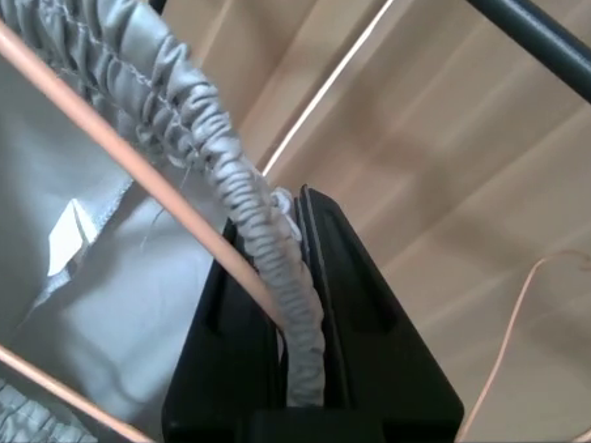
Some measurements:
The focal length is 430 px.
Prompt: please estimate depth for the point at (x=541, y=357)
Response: 62.9 cm

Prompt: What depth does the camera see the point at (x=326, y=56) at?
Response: 58.1 cm

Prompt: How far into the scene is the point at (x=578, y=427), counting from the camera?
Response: 65.0 cm

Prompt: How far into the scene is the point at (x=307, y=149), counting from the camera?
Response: 66.7 cm

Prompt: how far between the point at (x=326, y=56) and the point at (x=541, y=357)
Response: 51.2 cm

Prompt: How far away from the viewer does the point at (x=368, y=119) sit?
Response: 59.9 cm

